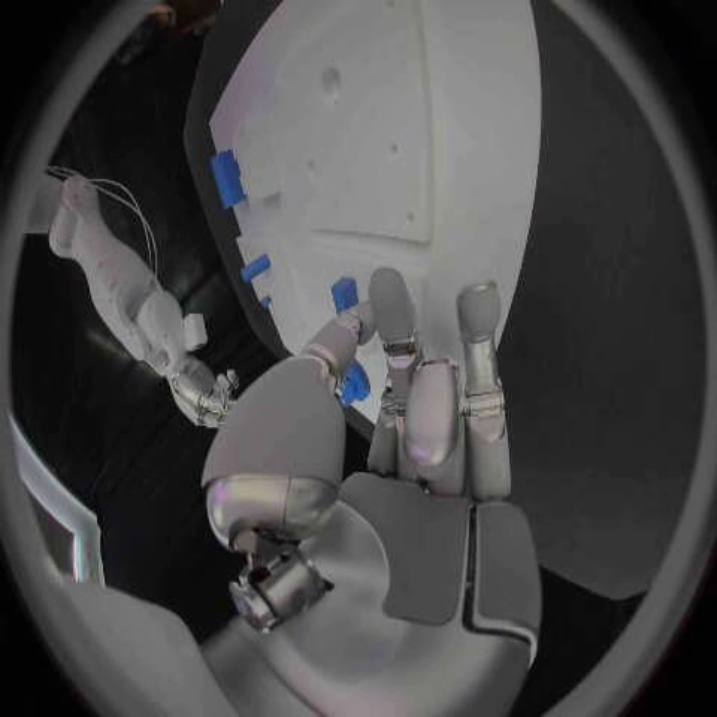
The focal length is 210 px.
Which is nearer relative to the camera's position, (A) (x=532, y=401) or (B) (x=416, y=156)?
(B) (x=416, y=156)

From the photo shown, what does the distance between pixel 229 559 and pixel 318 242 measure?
37.30 inches

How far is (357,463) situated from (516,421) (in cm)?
66.6

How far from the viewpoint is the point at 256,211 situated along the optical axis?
21.6cm

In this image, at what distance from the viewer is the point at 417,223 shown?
0.09 meters

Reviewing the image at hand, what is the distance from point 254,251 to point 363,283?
0.670 feet

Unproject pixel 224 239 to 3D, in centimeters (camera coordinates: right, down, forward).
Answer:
(-33.8, -23.7, 40.0)

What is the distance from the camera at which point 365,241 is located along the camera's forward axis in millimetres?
133

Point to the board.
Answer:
(433,135)

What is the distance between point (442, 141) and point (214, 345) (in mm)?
1393

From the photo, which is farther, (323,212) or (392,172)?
(323,212)

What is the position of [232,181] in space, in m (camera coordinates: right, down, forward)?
(-0.162, -0.178, 0.185)

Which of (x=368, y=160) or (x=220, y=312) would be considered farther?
(x=220, y=312)

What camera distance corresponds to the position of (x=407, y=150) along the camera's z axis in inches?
2.97

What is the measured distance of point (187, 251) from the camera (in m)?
0.71

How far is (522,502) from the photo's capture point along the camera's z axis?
6.41 inches

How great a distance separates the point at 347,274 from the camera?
0.515 ft

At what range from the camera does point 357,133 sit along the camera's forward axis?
85 mm
